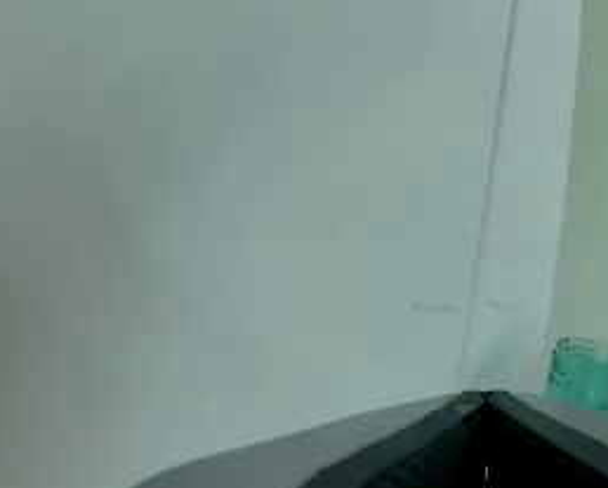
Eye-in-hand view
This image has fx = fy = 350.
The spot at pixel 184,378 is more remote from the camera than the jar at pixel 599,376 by 9.8 centimetres.
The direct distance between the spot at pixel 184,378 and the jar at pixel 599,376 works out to 26.7 centimetres.
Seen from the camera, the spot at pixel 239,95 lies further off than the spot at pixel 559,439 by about 18.2 centimetres.
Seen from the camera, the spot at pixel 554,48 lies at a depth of 26.6 centimetres.
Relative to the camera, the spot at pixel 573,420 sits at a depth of 7.0 centimetres.
